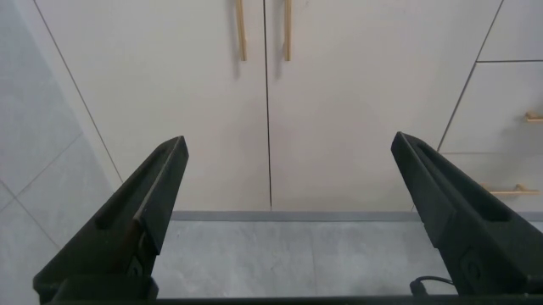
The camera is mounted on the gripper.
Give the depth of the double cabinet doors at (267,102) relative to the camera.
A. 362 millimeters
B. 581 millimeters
B
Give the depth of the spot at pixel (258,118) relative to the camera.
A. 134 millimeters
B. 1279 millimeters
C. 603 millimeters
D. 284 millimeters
C
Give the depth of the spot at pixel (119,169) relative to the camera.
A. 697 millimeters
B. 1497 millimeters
A
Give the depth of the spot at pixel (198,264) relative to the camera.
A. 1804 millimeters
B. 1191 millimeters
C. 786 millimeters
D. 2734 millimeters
C
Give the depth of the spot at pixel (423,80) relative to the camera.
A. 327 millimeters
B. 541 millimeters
B
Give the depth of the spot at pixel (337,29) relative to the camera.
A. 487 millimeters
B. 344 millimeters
A
